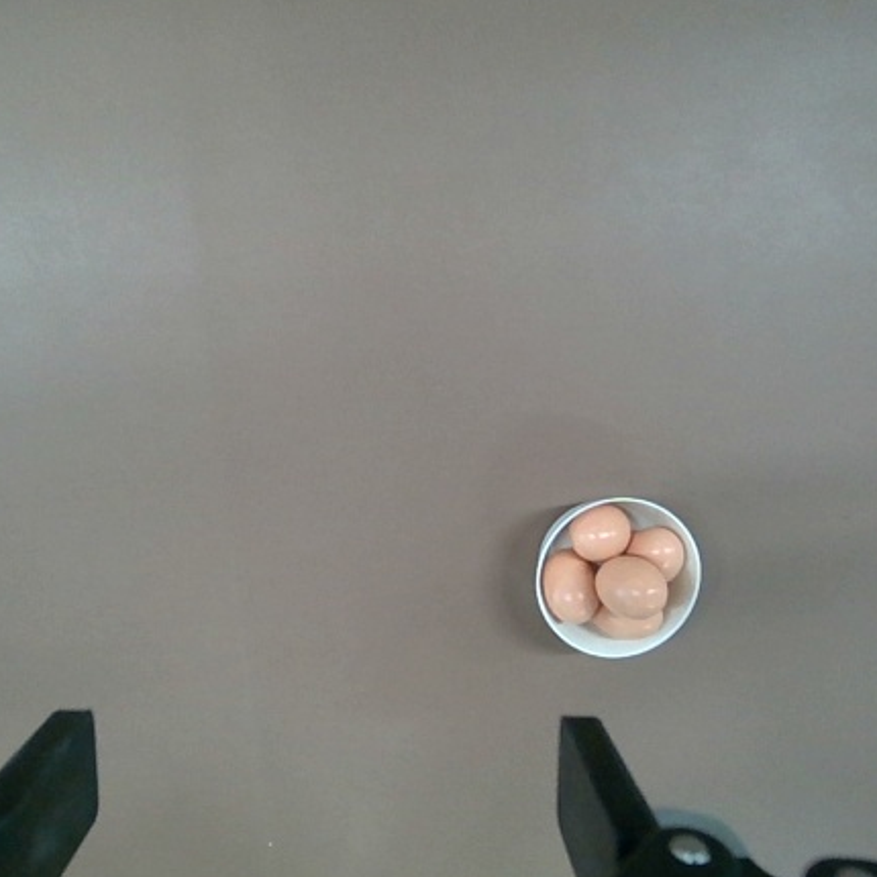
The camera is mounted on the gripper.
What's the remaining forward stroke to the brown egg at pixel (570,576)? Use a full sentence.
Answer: Moving straight along its axis, the tool tip reaches the level of the brown egg at pixel (570,576) after 0.391 m.
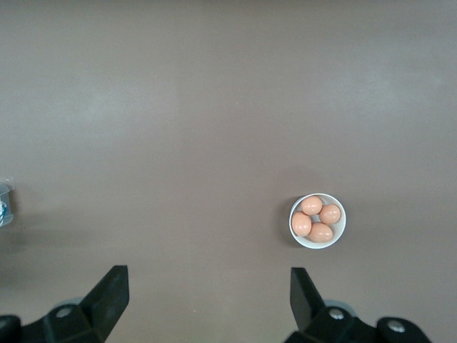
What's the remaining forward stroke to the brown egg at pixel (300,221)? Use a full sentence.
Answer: Moving straight along its axis, the tool tip reaches the level of the brown egg at pixel (300,221) after 0.401 m.
